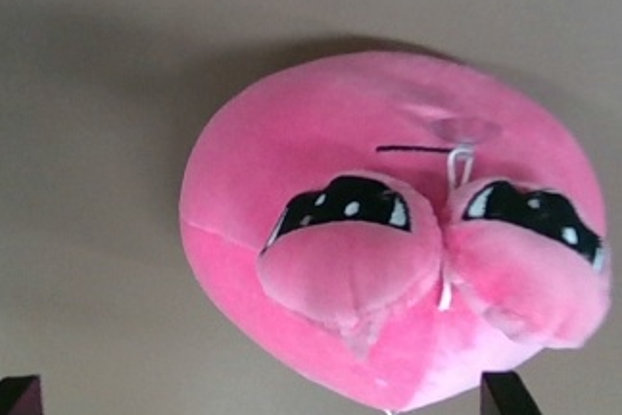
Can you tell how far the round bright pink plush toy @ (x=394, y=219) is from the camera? 22.3 cm
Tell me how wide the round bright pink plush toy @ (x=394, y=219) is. 17.2 cm
